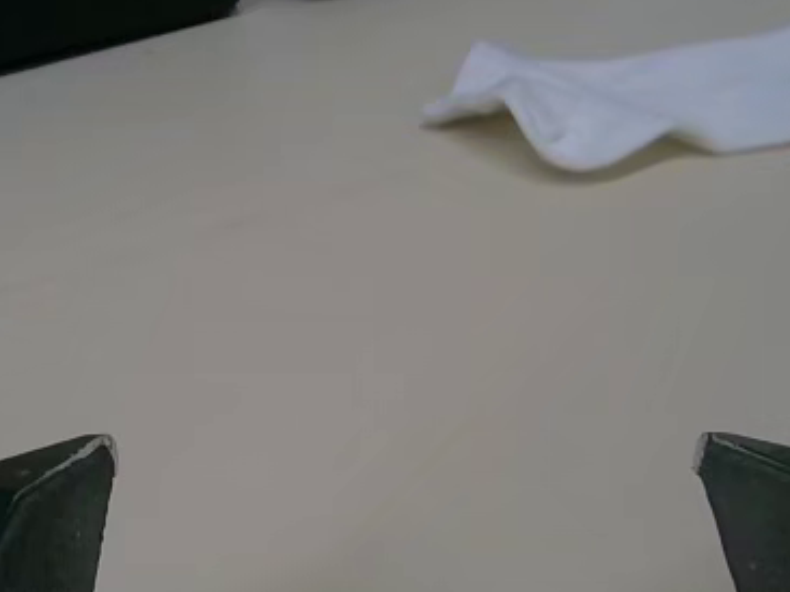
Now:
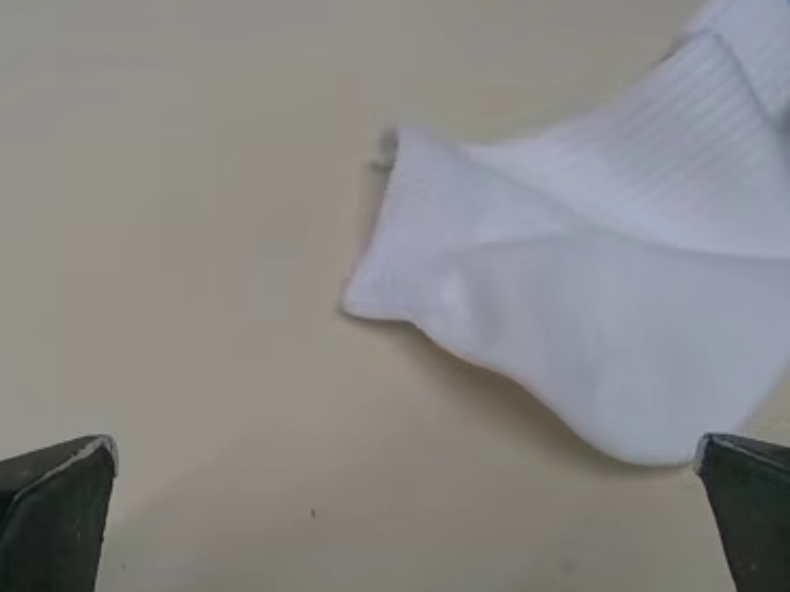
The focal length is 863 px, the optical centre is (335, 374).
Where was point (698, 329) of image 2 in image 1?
out of view
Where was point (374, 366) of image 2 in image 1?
hidden
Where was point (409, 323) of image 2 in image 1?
hidden
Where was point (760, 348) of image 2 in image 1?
out of view
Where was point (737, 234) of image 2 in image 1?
out of view
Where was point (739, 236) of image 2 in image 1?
out of view
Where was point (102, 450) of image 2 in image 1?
on the gripper
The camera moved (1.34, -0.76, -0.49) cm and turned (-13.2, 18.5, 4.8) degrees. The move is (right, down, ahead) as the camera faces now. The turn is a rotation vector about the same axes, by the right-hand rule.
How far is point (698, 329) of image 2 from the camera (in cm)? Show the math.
In image 1: out of view, so can't triangulate
Estimated depth ≈ 19.8 cm
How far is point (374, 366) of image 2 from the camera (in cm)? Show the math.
In image 1: hidden, so can't triangulate
Estimated depth ≈ 19.1 cm
